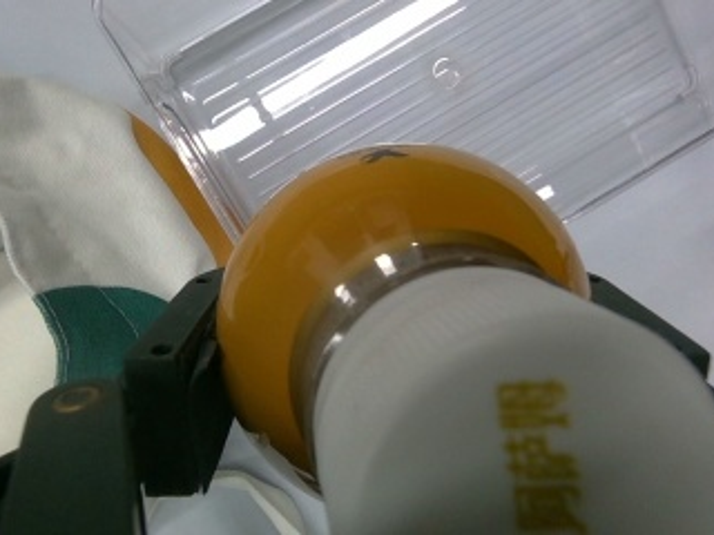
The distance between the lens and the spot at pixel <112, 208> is 6in.
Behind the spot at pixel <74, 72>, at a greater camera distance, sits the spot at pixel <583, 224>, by 2in.
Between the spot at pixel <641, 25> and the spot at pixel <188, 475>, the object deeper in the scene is the spot at pixel <641, 25>.
